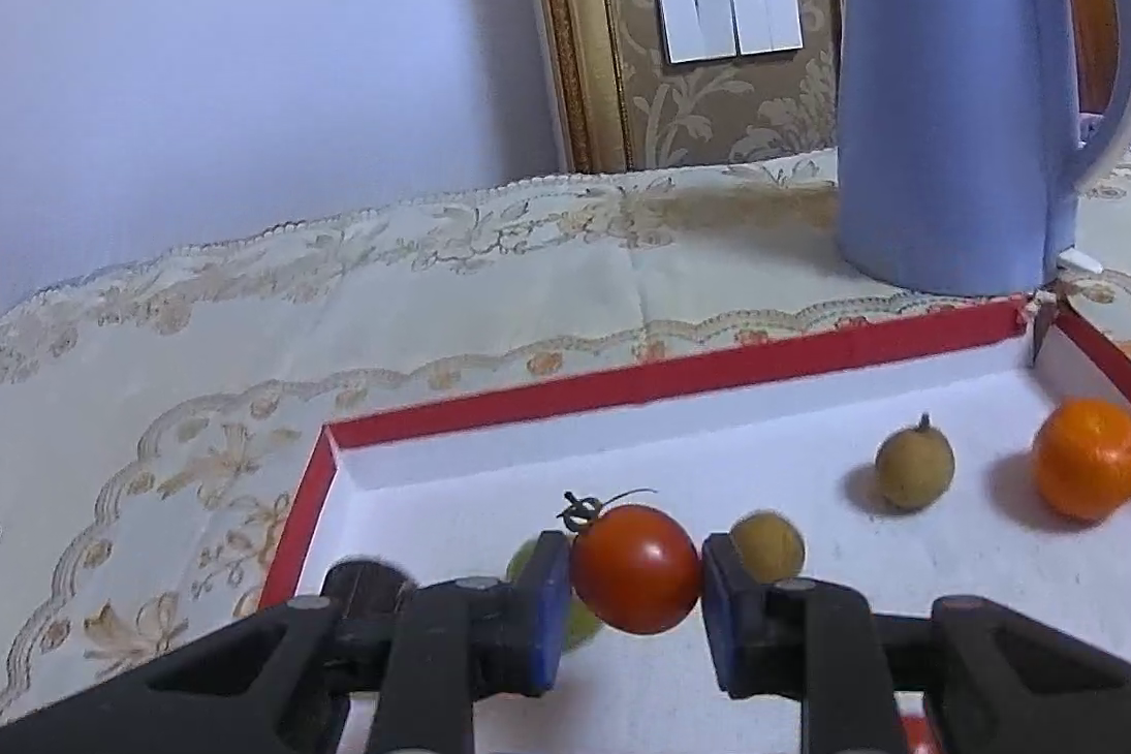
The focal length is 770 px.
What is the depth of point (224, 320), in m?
0.500
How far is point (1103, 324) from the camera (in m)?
0.355
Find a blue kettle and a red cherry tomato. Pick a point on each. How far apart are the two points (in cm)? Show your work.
Blue kettle: pixel (962, 82), depth ≈ 35.0 cm
Red cherry tomato: pixel (636, 572), depth ≈ 13.5 cm
Offset in the image plane ≈ 24.5 cm
Depth offset = 35.0 − 13.5 = 21.5 cm
Total distance = √(offset in the image plane² + depth offset²) = √(24.5² + 21.5²) = 32.6 cm
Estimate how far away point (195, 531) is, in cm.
29.9
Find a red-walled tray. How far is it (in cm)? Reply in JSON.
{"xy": [662, 371], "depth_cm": 30.9}
